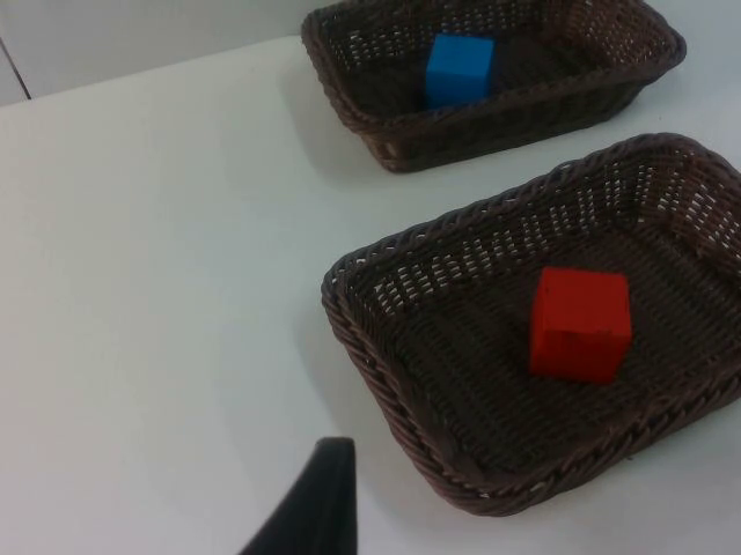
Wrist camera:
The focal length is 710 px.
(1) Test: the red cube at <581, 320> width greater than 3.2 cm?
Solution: yes
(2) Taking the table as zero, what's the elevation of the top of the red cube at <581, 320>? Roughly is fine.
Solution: 6 cm
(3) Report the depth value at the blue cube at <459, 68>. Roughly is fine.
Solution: 58 cm
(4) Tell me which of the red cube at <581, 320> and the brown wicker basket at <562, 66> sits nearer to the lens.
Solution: the red cube
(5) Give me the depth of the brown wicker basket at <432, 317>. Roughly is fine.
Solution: 49 cm
